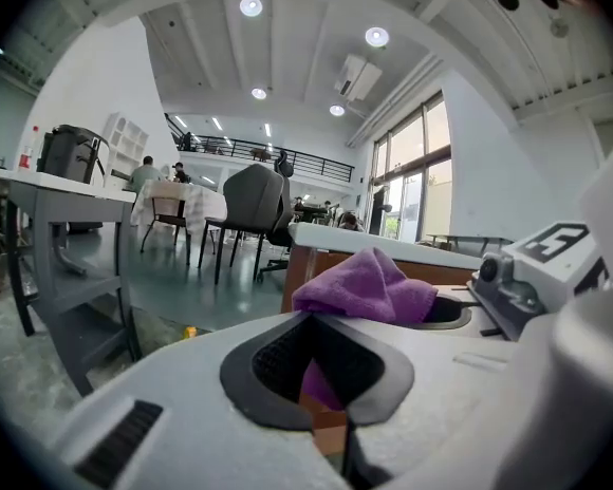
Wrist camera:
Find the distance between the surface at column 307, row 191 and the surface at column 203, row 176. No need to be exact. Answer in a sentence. The distance is about 402 cm.
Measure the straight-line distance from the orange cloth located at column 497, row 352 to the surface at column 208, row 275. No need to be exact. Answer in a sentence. This image doesn't seem to have an orange cloth in it.
